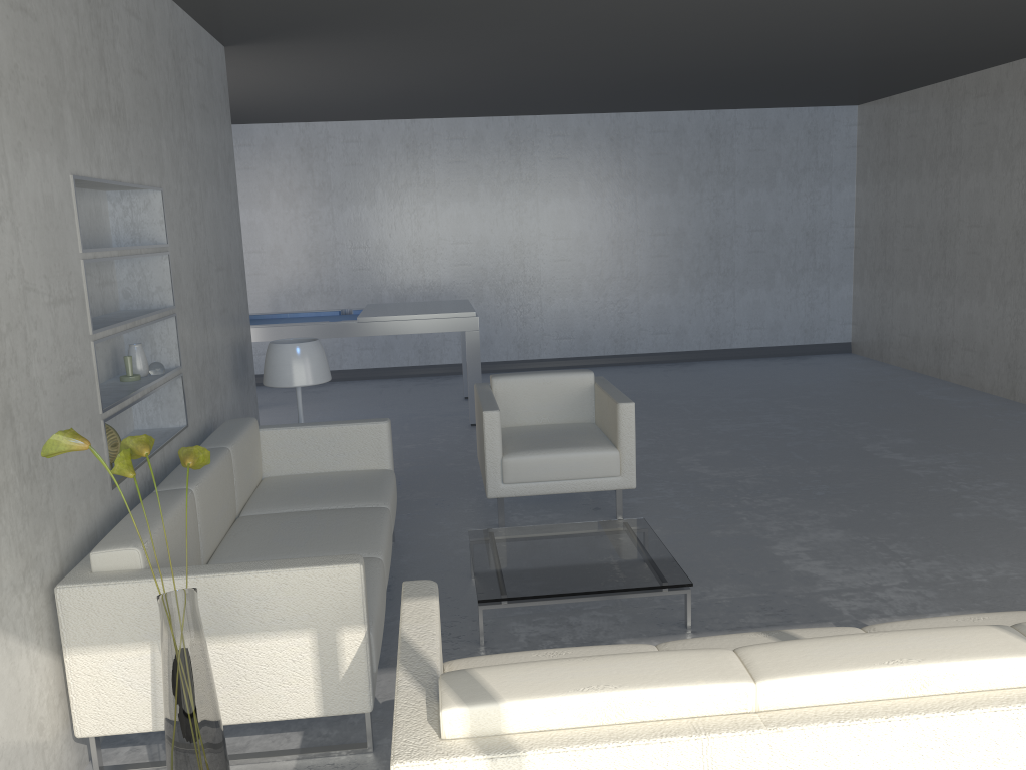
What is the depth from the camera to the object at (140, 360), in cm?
350.4
